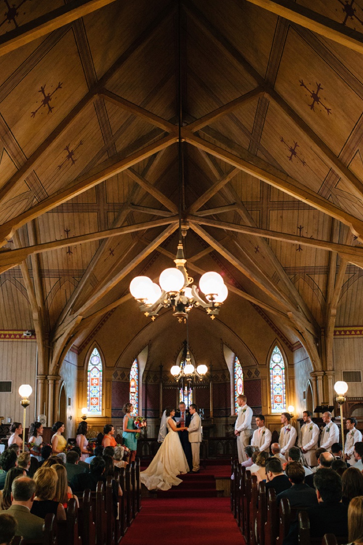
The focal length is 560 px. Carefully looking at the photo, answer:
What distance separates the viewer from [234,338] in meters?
18.3

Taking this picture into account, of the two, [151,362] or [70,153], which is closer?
[70,153]

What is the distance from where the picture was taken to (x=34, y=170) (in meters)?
9.66

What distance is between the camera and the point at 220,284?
7557mm

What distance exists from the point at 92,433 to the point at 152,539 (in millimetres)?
10857

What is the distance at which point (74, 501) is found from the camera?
3988 millimetres

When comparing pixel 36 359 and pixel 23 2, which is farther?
pixel 36 359

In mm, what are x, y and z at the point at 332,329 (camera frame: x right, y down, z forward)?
(3823, 1449, 14189)

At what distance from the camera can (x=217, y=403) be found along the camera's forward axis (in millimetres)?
19579

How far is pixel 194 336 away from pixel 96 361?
3.76 m

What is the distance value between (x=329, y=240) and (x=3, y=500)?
9.66 meters

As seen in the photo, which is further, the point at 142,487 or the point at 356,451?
the point at 142,487

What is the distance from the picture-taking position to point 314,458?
36.1 feet

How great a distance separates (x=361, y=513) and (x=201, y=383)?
17301mm

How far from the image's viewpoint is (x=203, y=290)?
7631 mm

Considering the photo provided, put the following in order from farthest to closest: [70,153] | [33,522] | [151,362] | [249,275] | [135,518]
[151,362], [249,275], [70,153], [135,518], [33,522]

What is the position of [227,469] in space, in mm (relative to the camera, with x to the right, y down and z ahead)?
(1136, 4804, 13719)

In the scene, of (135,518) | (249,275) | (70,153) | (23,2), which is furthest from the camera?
(249,275)

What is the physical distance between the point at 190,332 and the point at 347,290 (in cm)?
692

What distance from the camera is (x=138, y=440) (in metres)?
16.7

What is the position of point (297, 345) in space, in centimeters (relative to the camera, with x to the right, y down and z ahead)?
(351, 219, 1692)

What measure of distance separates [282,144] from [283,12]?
4.24 meters

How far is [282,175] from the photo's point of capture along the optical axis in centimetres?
1034
